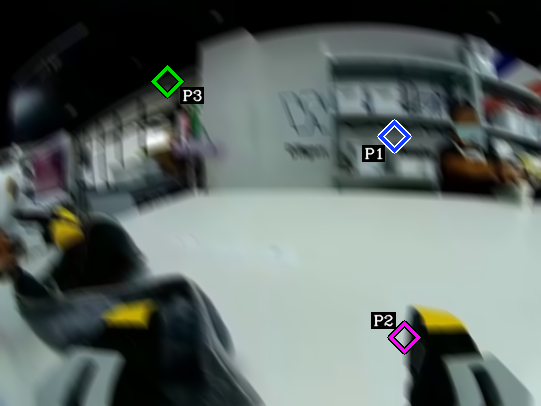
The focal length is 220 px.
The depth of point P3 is 341 centimetres.
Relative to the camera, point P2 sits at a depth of 17 centimetres.
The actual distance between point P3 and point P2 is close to 456 centimetres.
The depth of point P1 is 217 centimetres.
